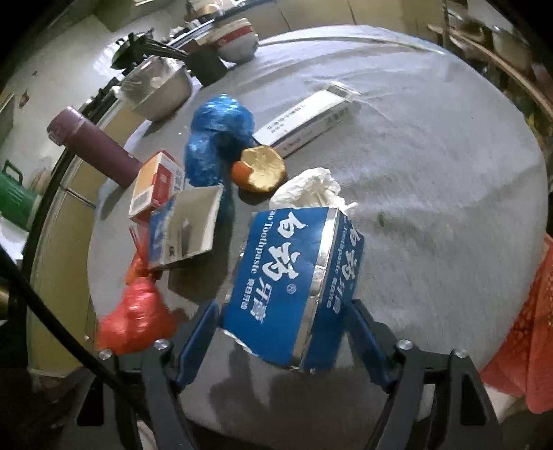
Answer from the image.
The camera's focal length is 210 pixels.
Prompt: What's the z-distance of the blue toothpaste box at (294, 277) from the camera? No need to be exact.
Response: Approximately 0.11 m.

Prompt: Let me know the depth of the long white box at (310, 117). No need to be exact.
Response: Approximately 0.18 m.

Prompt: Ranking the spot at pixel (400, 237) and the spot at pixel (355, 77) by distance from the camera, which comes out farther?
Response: The spot at pixel (355, 77).

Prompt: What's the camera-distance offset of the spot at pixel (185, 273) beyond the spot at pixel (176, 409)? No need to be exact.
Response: Approximately 0.14 m.

